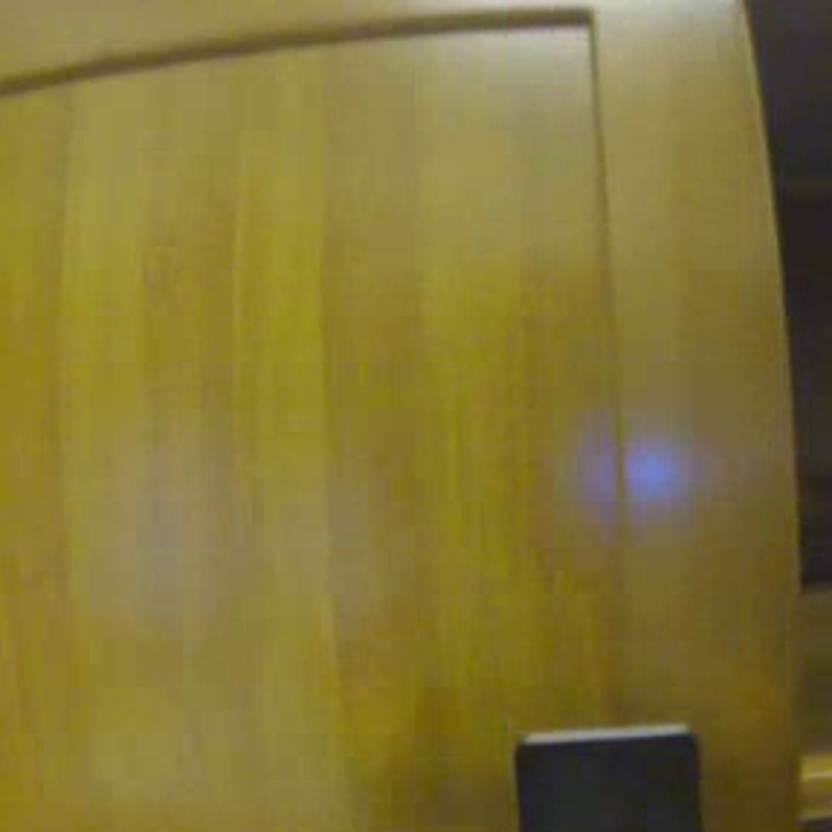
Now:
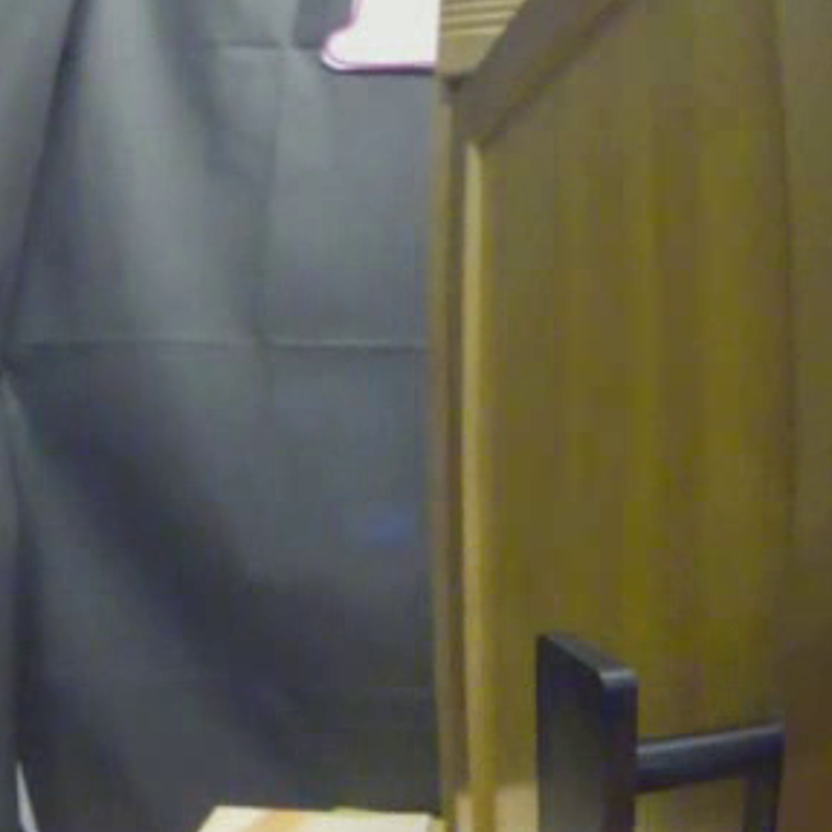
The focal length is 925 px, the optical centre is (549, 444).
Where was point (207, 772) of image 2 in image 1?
out of view
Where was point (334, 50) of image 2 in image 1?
out of view
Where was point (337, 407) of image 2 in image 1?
out of view
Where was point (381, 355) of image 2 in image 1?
out of view
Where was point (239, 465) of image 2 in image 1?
out of view
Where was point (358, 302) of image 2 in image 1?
out of view
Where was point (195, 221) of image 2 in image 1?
out of view
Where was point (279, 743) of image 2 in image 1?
out of view
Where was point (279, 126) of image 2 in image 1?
out of view
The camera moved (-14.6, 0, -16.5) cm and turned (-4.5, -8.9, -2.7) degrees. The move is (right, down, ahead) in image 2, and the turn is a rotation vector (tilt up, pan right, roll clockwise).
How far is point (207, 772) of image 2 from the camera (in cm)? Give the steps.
In image 1: out of view, so can't triangulate
Depth ≈ 82.7 cm
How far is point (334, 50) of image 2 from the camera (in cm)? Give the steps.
In image 1: out of view, so can't triangulate
Depth ≈ 79.2 cm
